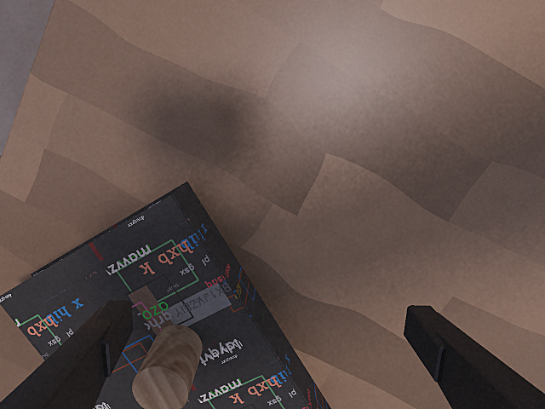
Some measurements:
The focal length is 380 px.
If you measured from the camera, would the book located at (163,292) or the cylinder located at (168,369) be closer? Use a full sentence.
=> Between the book located at (163,292) and the cylinder located at (168,369), the one closer to the camera is the cylinder.
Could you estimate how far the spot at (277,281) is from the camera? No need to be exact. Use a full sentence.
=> The picture puts the spot at (277,281) at a depth of 10 inches.
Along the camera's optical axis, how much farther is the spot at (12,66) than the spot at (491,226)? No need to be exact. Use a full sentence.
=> The camera's distance to the spot at (12,66) is greater than its distance to the spot at (491,226) by 19 inches.
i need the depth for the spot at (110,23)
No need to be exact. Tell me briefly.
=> The depth at the spot at (110,23) is 8 inches.
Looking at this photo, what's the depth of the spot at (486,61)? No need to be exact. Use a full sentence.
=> The spot at (486,61) has a depth from the camera of 8 inches.
